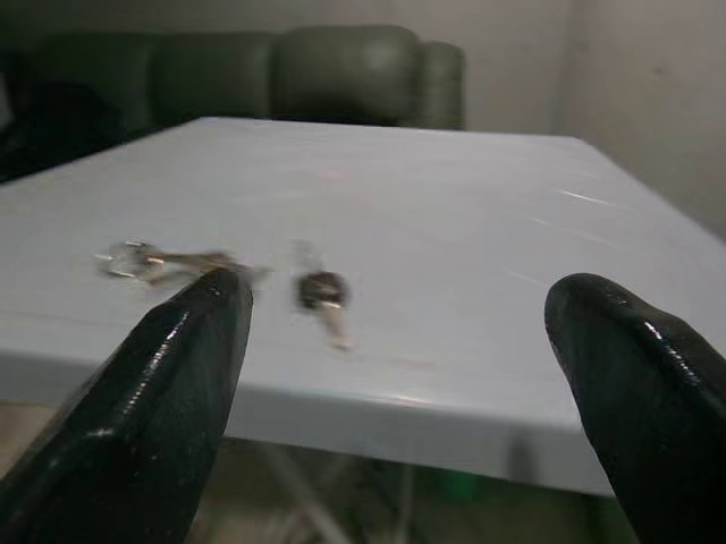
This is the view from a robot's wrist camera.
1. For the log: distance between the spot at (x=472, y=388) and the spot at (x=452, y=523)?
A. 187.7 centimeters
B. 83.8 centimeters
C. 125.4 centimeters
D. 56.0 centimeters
B
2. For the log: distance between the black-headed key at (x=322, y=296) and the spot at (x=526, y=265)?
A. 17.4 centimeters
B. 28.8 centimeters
A
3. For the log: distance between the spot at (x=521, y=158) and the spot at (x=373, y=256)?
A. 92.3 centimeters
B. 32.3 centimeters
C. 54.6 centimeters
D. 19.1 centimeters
C
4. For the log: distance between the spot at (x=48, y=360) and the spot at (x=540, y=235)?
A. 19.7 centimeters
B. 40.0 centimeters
B
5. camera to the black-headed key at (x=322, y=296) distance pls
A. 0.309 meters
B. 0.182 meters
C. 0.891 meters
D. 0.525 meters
A
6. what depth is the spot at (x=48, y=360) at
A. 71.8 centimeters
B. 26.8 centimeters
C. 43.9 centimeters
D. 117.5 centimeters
B
